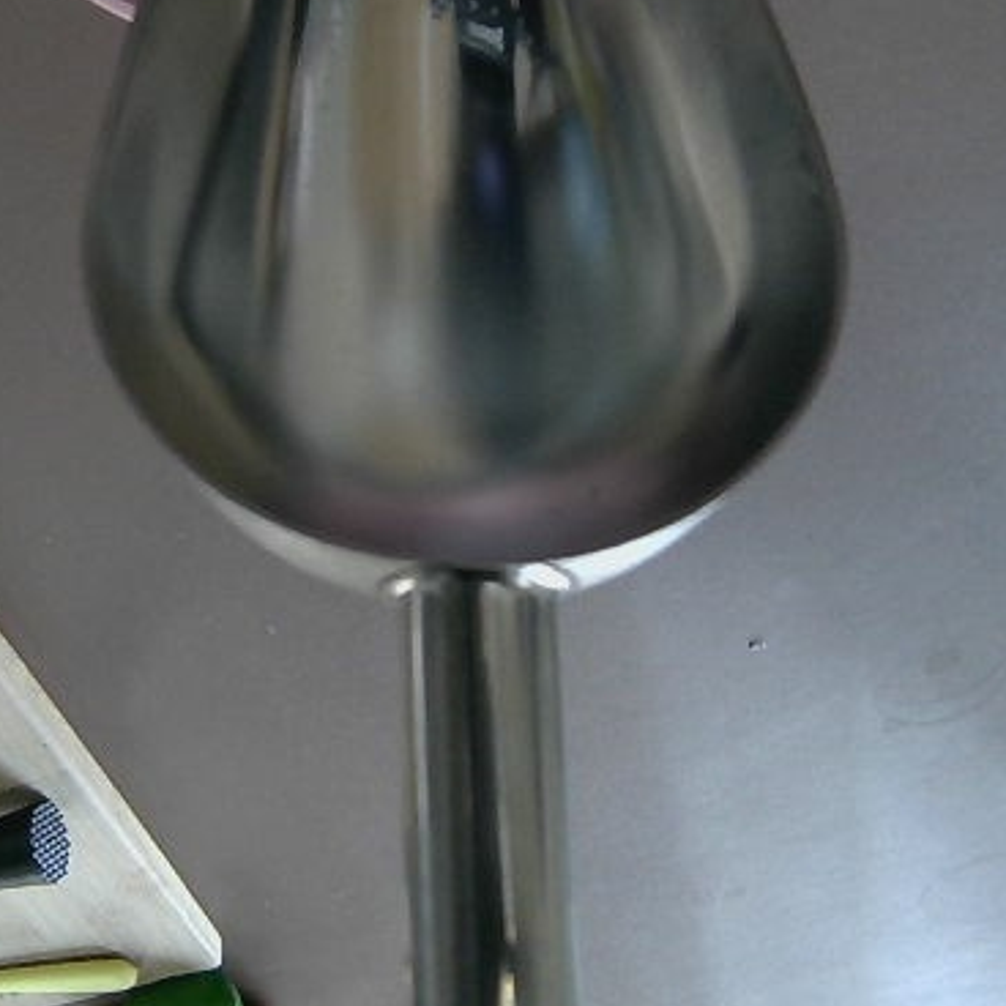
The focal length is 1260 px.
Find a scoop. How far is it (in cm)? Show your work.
Location: (463, 244)
Endpoints: (165, 437), (772, 437)
Apparent size = 772 − 165 = 607 px
Physical size ≈ 5.7 cm
Distance from the camera = focal length × physical size / apparent size = 1260 × 5.7 / 607 = 11.8 cm
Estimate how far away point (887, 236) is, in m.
0.389
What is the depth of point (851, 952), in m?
0.682
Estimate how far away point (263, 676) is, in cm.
49.2
